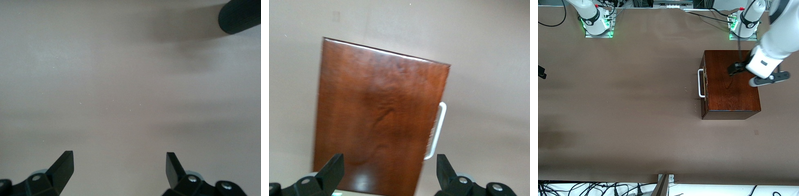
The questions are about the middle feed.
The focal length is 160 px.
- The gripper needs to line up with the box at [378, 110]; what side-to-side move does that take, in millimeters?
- Left: 37 mm
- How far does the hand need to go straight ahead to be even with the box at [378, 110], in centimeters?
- 17.6 cm
